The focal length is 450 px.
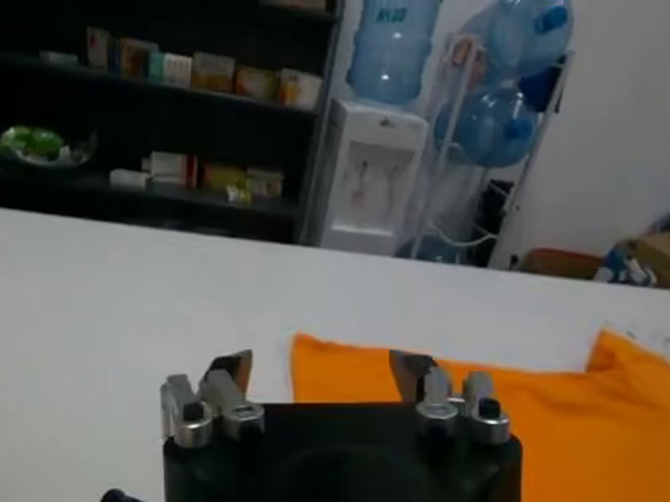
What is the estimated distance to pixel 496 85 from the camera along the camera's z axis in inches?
63.89

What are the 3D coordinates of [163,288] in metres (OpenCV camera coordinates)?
(-0.185, 0.040, 0.470)

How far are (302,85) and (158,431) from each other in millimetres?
1408

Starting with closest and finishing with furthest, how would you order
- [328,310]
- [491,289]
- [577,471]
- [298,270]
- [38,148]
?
[577,471] → [328,310] → [298,270] → [491,289] → [38,148]

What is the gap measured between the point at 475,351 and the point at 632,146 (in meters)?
2.114

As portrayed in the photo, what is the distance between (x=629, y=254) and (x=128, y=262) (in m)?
2.386

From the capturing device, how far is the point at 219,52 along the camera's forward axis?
66.47 inches

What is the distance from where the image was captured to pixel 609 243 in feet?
7.691

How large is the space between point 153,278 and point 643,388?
1.736 ft

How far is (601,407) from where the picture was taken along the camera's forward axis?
442mm

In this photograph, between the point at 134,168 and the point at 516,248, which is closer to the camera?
the point at 134,168

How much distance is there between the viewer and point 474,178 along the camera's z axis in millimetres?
2068

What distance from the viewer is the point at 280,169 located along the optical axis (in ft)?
6.177

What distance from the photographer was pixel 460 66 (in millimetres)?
1600

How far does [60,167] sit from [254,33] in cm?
86.5

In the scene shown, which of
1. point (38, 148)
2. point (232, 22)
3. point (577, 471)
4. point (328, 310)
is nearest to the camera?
point (577, 471)

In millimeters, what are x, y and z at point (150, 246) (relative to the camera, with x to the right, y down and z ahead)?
(-230, -6, 544)

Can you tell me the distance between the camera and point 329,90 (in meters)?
1.733

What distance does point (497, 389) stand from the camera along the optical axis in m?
0.434

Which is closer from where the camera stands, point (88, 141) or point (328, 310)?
point (328, 310)

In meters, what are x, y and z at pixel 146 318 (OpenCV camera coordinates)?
(-0.182, 0.065, 0.419)

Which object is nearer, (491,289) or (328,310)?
(328,310)

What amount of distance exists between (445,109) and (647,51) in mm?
938
